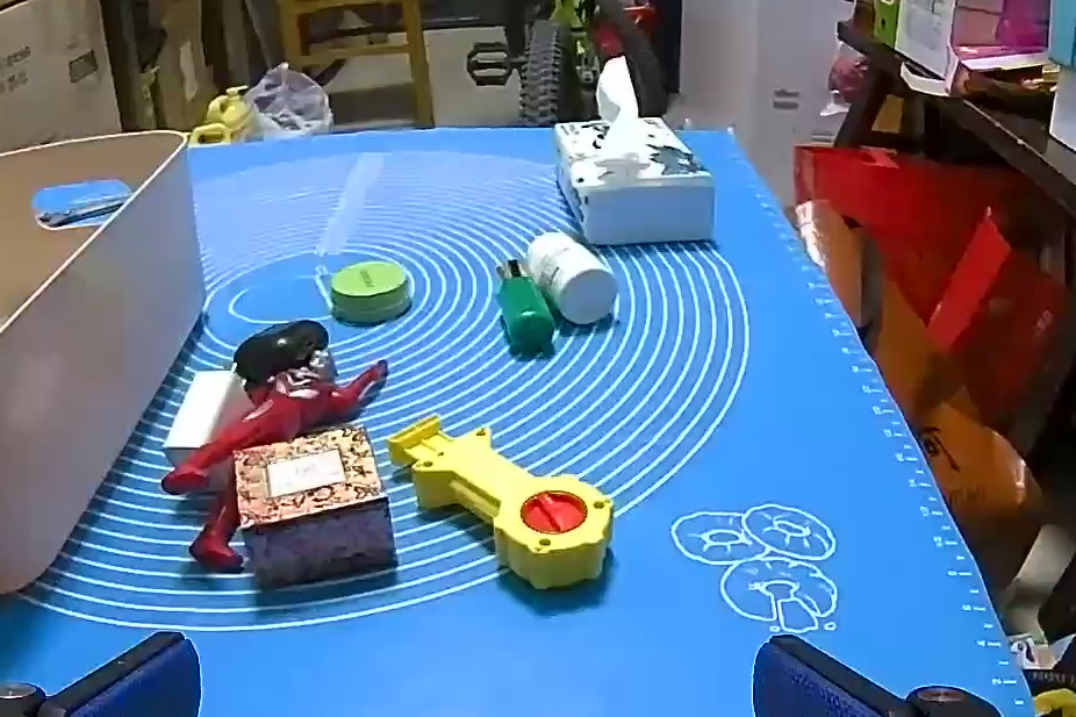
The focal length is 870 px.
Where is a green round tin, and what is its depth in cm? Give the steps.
Location: (368, 291)
Endpoints: (327, 292), (413, 292)
Span in pixels = 413 − 327 = 86 px
Physical span ≈ 5.3 cm
Depth = focal length × physical span / span in pixels = 870 × 5.3 / 86 = 53.6 cm
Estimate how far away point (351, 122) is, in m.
2.349
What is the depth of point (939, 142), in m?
1.251
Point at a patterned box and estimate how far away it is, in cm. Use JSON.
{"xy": [315, 504], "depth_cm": 33.9}
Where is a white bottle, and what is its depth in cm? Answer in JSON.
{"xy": [571, 275], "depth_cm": 49.1}
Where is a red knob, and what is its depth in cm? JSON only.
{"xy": [556, 513], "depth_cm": 35.0}
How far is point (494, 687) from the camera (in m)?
0.312
